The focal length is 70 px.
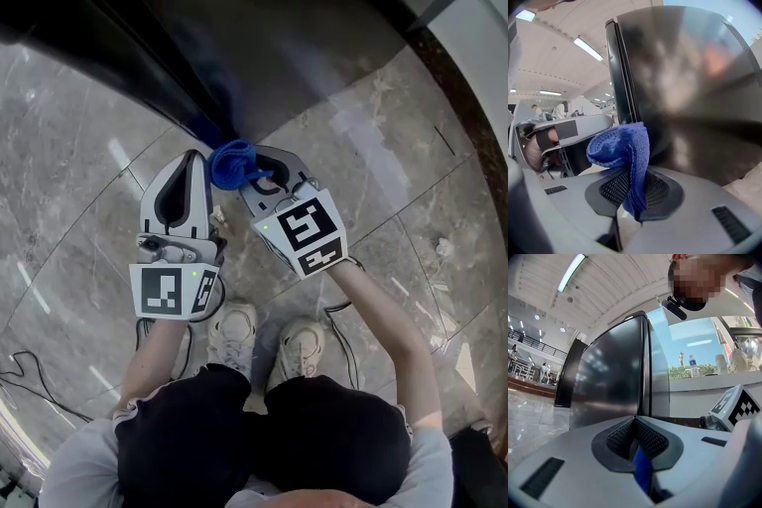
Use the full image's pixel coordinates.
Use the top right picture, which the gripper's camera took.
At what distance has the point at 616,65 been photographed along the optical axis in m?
0.104

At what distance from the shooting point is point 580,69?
229.3 cm

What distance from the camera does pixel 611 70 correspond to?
11.3cm

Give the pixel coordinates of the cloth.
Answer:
(624,143)

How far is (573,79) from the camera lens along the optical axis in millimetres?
2705

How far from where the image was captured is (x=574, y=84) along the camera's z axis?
10.023 ft

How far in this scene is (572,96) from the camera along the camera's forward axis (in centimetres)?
403.5

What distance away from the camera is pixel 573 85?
3.103 meters

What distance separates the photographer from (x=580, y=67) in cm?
221.5
